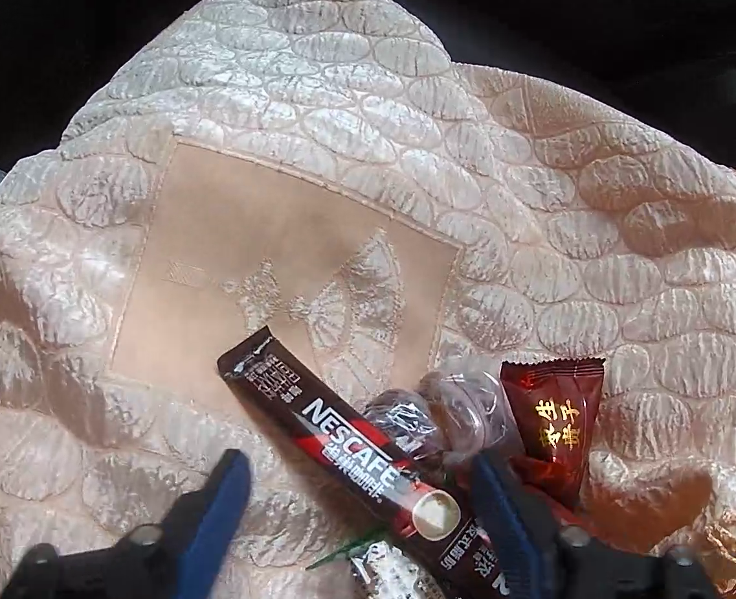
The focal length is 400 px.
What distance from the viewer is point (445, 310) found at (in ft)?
0.579

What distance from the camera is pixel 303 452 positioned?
0.119 metres

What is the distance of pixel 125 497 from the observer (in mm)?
96

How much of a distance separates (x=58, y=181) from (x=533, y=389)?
212mm

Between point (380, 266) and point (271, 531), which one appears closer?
point (271, 531)

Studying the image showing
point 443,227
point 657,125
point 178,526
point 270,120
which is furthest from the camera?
point 657,125

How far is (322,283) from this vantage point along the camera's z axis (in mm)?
156

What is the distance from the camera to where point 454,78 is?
19.7 cm

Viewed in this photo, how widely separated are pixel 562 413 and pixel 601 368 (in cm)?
3.3

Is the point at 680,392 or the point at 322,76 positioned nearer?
the point at 680,392

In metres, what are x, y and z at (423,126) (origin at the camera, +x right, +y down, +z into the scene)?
(0.028, -0.088, 0.186)

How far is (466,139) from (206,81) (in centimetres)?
13.1

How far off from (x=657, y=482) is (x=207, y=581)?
0.479 ft

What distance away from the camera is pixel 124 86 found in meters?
0.155

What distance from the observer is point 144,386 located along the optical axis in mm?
109

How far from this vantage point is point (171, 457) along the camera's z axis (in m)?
0.105

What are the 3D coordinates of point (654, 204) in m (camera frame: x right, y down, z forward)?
(0.148, -0.054, 0.163)

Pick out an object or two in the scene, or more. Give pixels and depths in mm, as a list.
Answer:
- pale peach quilted cloth (300,177): 148 mm
